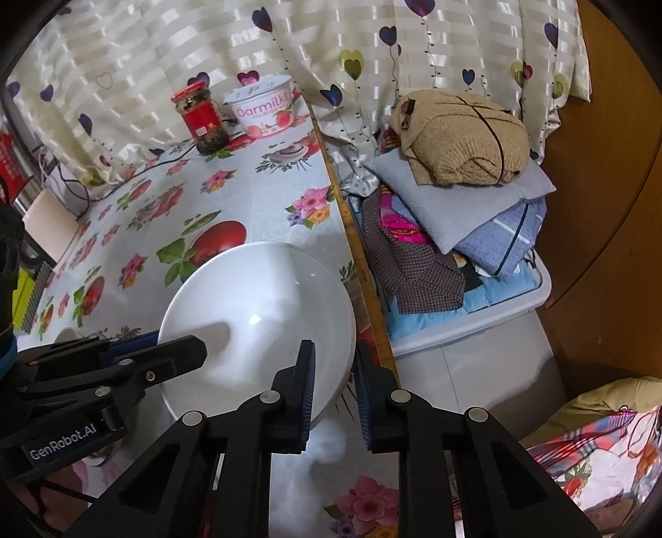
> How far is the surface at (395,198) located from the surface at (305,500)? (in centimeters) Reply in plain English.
Measured point to point, the surface at (395,198) and the surface at (305,500) are 52.5 cm apart.
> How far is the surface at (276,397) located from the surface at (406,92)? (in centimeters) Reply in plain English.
Measured point to point, the surface at (276,397) and the surface at (406,92) are 61.4 cm apart.
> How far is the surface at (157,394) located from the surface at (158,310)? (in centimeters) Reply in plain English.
Measured point to point, the surface at (157,394) and the surface at (158,310) are 8.5 cm apart.
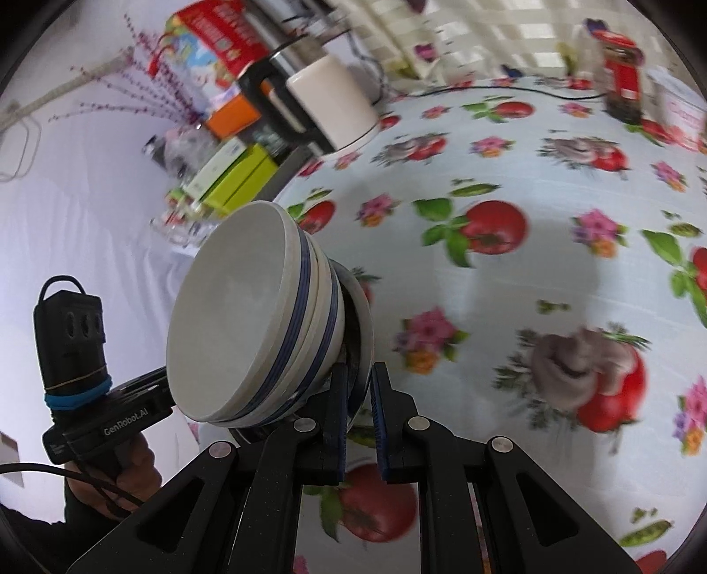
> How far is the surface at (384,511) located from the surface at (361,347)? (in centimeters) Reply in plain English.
Measured point to point, the surface at (384,511) and the surface at (361,347) are 13.6 cm apart.
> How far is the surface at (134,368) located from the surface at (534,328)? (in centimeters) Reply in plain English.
Measured point to point, the surface at (134,368) and the surface at (534,328) are 136.3 cm apart.
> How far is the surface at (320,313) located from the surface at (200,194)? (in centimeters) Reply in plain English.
Measured point to point, the surface at (320,313) and the surface at (200,194) are 49.9 cm apart.
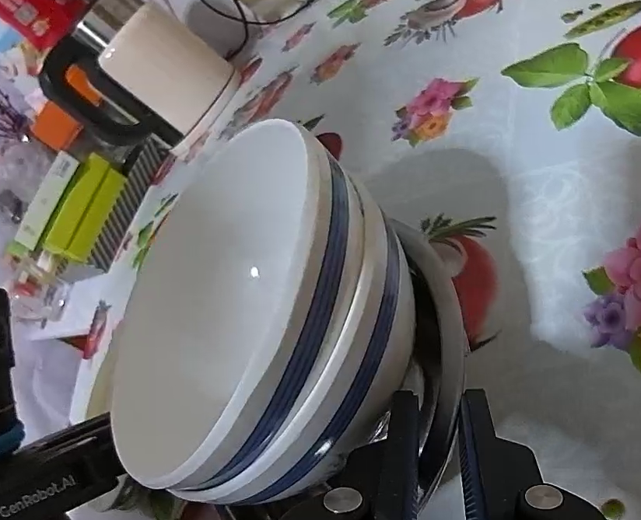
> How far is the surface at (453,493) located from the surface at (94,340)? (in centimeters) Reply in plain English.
Measured point to point, the surface at (453,493) and the surface at (94,340) are 51.3 cm apart.
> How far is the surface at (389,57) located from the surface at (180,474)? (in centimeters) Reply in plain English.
Measured point to point, the surface at (389,57) and the surface at (180,474) are 32.4 cm apart.
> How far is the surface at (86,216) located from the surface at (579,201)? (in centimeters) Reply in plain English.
Measured point to point, the surface at (86,216) and the surface at (579,201) are 67.0 cm apart.
